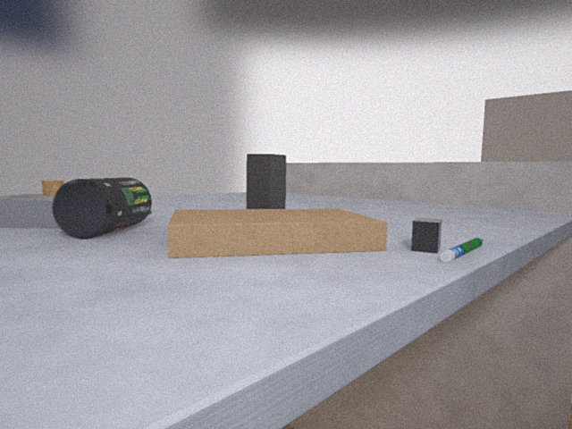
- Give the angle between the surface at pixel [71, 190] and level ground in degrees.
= 90
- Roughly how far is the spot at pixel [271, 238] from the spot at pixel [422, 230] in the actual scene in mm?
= 151
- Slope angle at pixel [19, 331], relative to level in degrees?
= 0
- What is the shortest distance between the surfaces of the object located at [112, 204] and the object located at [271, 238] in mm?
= 53
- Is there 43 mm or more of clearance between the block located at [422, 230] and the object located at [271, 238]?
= No.
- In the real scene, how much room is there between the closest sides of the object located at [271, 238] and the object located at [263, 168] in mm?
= 5
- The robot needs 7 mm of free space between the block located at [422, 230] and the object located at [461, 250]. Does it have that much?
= Yes.
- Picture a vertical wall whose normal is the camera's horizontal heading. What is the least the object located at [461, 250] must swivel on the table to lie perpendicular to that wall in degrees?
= 40
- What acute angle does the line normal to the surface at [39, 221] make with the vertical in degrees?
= 90
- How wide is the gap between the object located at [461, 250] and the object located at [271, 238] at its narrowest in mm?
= 56
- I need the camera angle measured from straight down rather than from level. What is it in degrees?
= 84
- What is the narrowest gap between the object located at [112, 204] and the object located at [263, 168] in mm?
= 132
